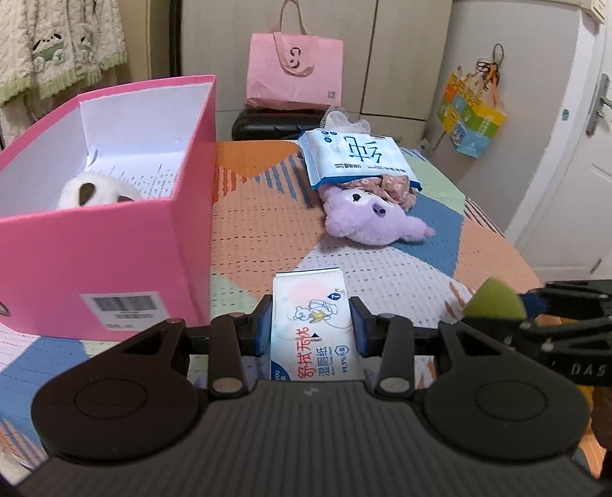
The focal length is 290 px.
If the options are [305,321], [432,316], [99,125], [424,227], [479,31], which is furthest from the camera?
[479,31]

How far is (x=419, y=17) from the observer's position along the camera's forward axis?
0.823 meters

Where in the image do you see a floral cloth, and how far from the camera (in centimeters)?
[390,189], 26.3 centimeters

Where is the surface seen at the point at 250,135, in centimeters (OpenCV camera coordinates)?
(-18.5, -31.8, 85.0)

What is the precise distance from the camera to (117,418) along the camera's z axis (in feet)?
0.134

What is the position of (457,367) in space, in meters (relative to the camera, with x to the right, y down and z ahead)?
(0.040, 0.036, 0.064)

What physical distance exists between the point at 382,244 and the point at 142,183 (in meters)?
0.273

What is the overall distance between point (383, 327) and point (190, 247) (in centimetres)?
10.0

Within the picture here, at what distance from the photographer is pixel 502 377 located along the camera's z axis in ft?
0.177

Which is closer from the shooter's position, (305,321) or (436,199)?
(305,321)

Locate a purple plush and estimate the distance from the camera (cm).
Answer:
(371,222), 23.7 cm

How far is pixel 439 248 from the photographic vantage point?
0.265m

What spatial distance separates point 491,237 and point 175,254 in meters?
0.330

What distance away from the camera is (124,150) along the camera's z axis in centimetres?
32.6

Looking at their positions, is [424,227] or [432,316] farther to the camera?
[424,227]

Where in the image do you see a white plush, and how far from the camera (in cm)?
(96, 193), 16.1 cm

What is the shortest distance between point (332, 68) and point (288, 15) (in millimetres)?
263

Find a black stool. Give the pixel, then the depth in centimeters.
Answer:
[275, 124], 85.0 centimeters

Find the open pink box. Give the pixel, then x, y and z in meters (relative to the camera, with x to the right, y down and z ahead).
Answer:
[115,245], at (-0.084, 0.004, 0.103)

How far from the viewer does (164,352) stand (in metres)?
0.072

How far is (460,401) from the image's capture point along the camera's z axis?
5.0cm

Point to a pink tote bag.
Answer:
[295,73]

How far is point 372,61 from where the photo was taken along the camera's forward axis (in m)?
0.943
